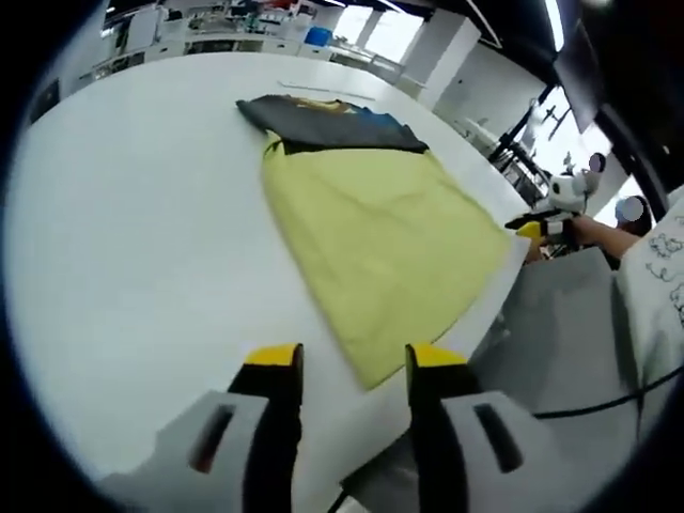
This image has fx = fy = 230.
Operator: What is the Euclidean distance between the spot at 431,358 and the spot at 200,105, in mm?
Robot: 425 mm
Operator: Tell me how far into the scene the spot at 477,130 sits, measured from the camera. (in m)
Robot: 1.86 m
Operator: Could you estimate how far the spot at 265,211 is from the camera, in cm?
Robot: 18 cm
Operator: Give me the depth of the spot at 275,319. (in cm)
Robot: 13 cm
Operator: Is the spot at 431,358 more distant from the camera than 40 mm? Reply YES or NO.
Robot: YES
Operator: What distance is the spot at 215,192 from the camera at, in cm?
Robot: 17 cm
